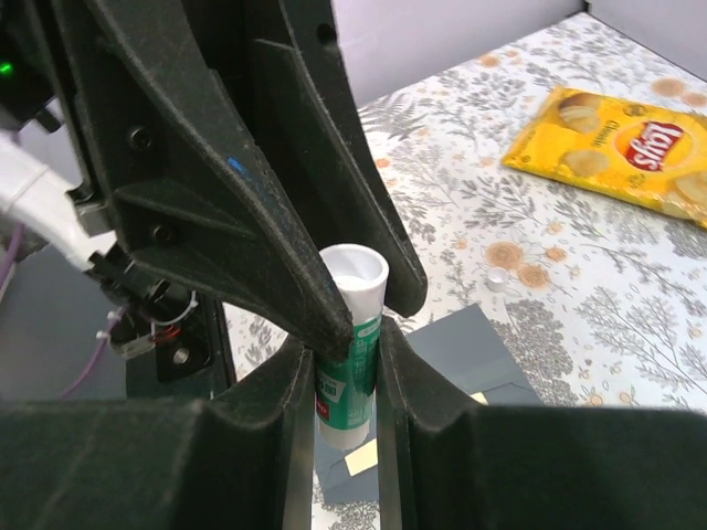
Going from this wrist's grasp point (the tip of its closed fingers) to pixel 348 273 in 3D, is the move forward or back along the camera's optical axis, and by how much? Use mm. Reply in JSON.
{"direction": "back", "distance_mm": 38}

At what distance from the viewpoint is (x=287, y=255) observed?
0.324 ft

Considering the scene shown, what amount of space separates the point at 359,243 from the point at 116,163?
6.9 centimetres

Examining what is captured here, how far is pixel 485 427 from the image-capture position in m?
0.033

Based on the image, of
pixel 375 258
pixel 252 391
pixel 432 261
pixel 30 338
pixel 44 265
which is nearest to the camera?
pixel 252 391

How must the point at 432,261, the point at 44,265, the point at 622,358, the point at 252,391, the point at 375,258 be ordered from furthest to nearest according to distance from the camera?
the point at 44,265
the point at 432,261
the point at 622,358
the point at 375,258
the point at 252,391

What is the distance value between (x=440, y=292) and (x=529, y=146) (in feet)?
0.761

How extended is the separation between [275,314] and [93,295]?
2.024 ft

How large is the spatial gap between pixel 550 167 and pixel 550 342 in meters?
0.225

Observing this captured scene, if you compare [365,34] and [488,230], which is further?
[365,34]

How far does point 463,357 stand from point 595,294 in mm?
153

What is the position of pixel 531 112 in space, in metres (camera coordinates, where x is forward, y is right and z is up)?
(0.620, 0.256, 0.227)

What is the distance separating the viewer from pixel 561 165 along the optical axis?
0.521 metres

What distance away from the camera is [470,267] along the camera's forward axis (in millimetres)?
499

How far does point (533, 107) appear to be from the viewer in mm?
623

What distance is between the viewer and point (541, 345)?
0.430 meters

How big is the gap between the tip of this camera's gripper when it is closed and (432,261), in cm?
38.0

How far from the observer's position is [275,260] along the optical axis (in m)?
0.102

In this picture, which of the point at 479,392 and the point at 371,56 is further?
the point at 371,56

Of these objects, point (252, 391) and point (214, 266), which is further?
point (214, 266)

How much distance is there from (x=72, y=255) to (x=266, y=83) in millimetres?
397

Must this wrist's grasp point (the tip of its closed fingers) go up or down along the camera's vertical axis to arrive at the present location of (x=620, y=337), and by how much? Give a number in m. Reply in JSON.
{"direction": "down", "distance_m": 0.046}

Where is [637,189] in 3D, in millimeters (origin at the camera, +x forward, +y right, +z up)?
(475, 314, 89)

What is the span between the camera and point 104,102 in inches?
4.26

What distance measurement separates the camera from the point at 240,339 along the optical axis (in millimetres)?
518

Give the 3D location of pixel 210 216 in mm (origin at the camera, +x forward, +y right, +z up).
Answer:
(111, -37, 14)

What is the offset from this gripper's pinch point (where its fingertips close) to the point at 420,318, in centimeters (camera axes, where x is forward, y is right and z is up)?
(32.9, 7.4, -3.4)
